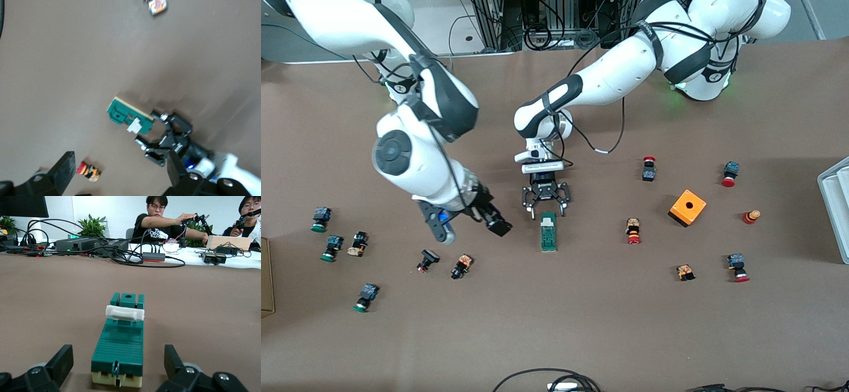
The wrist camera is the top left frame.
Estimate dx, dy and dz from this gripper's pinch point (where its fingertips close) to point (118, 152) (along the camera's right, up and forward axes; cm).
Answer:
(-3.0, -10.7, 32.0)

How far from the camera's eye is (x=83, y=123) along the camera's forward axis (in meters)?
0.458

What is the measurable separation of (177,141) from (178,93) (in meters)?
0.118

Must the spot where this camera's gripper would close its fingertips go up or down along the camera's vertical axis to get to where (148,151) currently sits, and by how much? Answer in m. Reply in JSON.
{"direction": "down", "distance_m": 0.086}

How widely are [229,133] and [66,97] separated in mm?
450

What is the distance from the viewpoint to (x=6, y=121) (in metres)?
0.492

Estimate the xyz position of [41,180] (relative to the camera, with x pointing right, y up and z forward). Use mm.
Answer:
(-59, -54, 103)

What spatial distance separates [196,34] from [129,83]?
18.5 centimetres

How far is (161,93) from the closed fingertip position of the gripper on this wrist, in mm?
258

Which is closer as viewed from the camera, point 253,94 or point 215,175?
point 215,175

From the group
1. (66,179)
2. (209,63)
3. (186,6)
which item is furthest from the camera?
(209,63)

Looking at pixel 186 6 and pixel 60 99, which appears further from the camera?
pixel 60 99

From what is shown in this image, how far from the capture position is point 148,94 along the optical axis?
0.401 metres

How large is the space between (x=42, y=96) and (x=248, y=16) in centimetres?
52.4

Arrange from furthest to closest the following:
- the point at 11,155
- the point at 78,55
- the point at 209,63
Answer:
the point at 11,155, the point at 78,55, the point at 209,63

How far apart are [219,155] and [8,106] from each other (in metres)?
0.587

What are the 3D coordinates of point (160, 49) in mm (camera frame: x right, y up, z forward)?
(66, 112, 358)

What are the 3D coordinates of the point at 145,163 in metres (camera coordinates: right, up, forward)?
(0.043, -0.199, 0.487)

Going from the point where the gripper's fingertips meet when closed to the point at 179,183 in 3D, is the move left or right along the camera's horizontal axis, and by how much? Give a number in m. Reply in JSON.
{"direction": "right", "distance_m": 0.041}

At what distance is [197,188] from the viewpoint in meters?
0.093

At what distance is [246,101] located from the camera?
37.8 centimetres

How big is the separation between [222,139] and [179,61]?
0.246 metres

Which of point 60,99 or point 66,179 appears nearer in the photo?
point 66,179

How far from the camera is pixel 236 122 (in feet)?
1.318

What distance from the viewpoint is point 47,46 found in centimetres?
38.8

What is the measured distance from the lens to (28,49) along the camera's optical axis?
15.63 inches

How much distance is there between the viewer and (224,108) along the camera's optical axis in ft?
1.286
